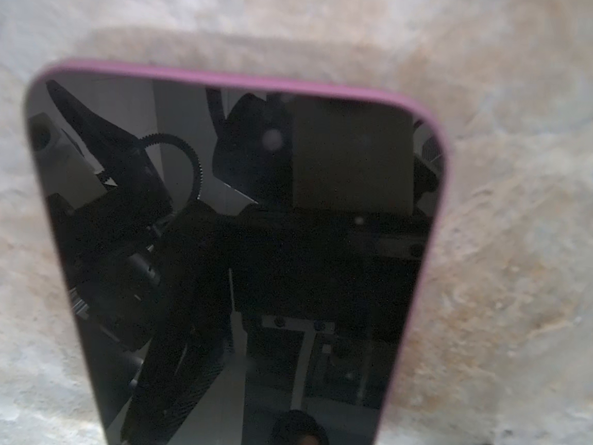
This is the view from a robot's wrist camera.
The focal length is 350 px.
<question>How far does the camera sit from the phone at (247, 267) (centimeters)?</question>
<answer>7.7 centimeters</answer>
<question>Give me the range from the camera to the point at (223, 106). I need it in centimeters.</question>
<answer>6.7 centimeters</answer>
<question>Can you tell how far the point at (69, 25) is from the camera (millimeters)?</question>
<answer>65 millimeters</answer>
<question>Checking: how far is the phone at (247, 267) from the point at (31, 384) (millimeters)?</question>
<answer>78 millimeters</answer>
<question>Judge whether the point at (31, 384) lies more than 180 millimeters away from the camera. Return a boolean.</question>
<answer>false</answer>
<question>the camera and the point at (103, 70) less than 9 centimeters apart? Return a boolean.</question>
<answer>true</answer>
